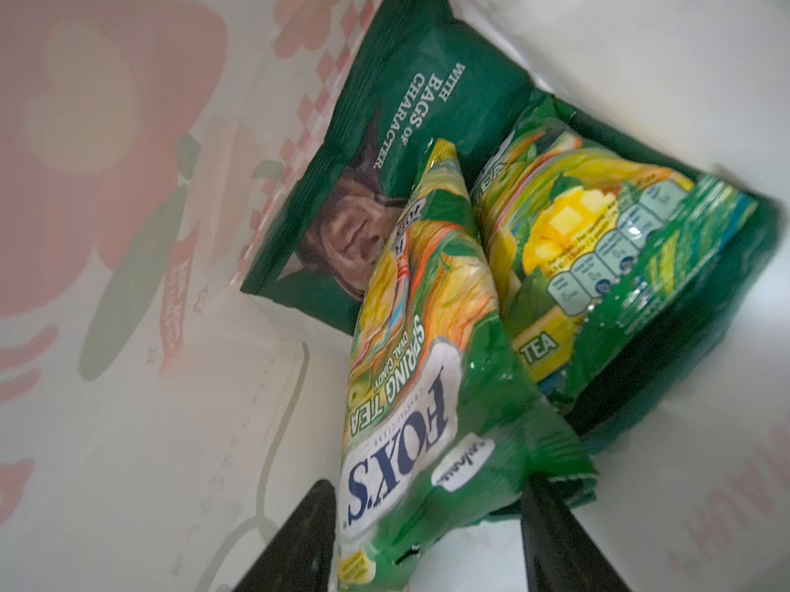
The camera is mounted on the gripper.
Query: Could you tell me the side and height adjustment to line the gripper up with the dark green crisp bag @ 430,84?
Result: Right 0.4cm and up 9.2cm.
